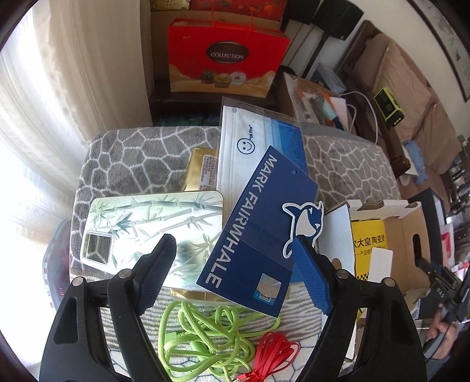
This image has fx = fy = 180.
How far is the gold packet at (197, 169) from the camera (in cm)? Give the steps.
Real span: about 2.7 cm
Opposite edges: (187, 169), (216, 170)
Span in pixels = sqrt((216 - 187)^2 + (170 - 169)^2) = 29 px
Distance from the camera = focal length * real span / span in pixels = 180 * 2.7 / 29 = 16.8 cm
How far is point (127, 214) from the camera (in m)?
0.143
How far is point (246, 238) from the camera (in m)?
0.129
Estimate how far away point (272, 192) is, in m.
0.155
